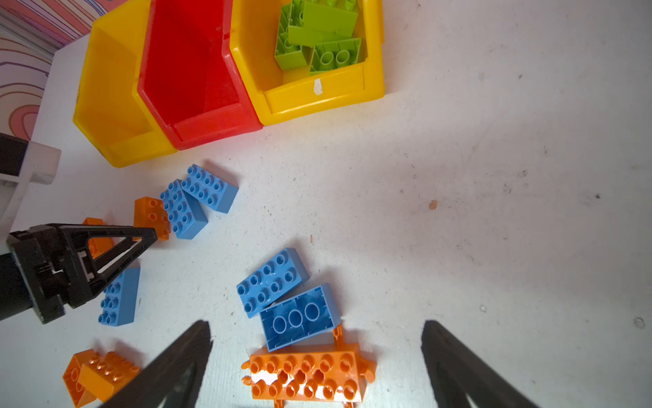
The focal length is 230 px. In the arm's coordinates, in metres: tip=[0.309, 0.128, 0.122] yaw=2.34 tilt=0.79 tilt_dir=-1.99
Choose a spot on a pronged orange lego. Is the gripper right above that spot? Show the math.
Pronged orange lego: pixel (150, 216)
Going straight down, the gripper lands at: (363, 301)
Offset right in the image ≈ -0.249 m
Offset up in the image ≈ 0.079 m
Image right, in the arm's axes = (cos(yaw), sin(yaw)) = (cos(2.34), sin(2.34)) = (-0.696, 0.718)
Image up, in the arm's axes = (-sin(yaw), cos(yaw)) = (-0.718, -0.696)
Move = offset right * image right + offset up * image up = -0.249 * (-0.696, 0.718) + 0.079 * (-0.718, -0.696) = (0.117, -0.234) m
New position = tip + move = (0.309, 0.128) + (0.117, -0.234) = (0.426, -0.106) m
Length of the move = sqrt(0.117^2 + (-0.234)^2) = 0.262 m
Lined up (within 0.02 m)? 0.262 >= 0.02, so no
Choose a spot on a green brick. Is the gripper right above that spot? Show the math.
Green brick: pixel (336, 54)
Going straight down, the gripper lands at: (363, 301)
Offset right in the image ≈ -0.013 m
Offset up in the image ≈ 0.220 m
Image right, in the arm's axes = (cos(yaw), sin(yaw)) = (cos(2.34), sin(2.34)) = (-0.696, 0.718)
Image up, in the arm's axes = (-sin(yaw), cos(yaw)) = (-0.718, -0.696)
Move = offset right * image right + offset up * image up = -0.013 * (-0.696, 0.718) + 0.220 * (-0.718, -0.696) = (-0.149, -0.162) m
New position = tip + move = (0.309, 0.128) + (-0.149, -0.162) = (0.160, -0.034) m
Length of the move = sqrt((-0.149)^2 + (-0.162)^2) = 0.220 m
Lined up (within 0.02 m)? 0.220 >= 0.02, so no
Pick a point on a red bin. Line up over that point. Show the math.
Red bin: pixel (191, 87)
Going straight down, the gripper lands at: (363, 301)
Offset right in the image ≈ -0.206 m
Offset up in the image ≈ 0.234 m
Image right, in the arm's axes = (cos(yaw), sin(yaw)) = (cos(2.34), sin(2.34)) = (-0.696, 0.718)
Image up, in the arm's axes = (-sin(yaw), cos(yaw)) = (-0.718, -0.696)
Move = offset right * image right + offset up * image up = -0.206 * (-0.696, 0.718) + 0.234 * (-0.718, -0.696) = (-0.025, -0.311) m
New position = tip + move = (0.309, 0.128) + (-0.025, -0.311) = (0.284, -0.183) m
Length of the move = sqrt((-0.025)^2 + (-0.311)^2) = 0.312 m
Lined up before moving (within 0.02 m)? 0.312 >= 0.02, so no
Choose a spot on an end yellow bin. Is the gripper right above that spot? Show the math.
End yellow bin: pixel (114, 119)
Going straight down, the gripper lands at: (363, 301)
Offset right in the image ≈ -0.329 m
Offset up in the image ≈ 0.209 m
Image right, in the arm's axes = (cos(yaw), sin(yaw)) = (cos(2.34), sin(2.34)) = (-0.696, 0.718)
Image up, in the arm's axes = (-sin(yaw), cos(yaw)) = (-0.718, -0.696)
Move = offset right * image right + offset up * image up = -0.329 * (-0.696, 0.718) + 0.209 * (-0.718, -0.696) = (0.079, -0.382) m
New position = tip + move = (0.309, 0.128) + (0.079, -0.382) = (0.388, -0.254) m
Length of the move = sqrt(0.079^2 + (-0.382)^2) = 0.390 m
Lined up (within 0.02 m)? 0.390 >= 0.02, so no
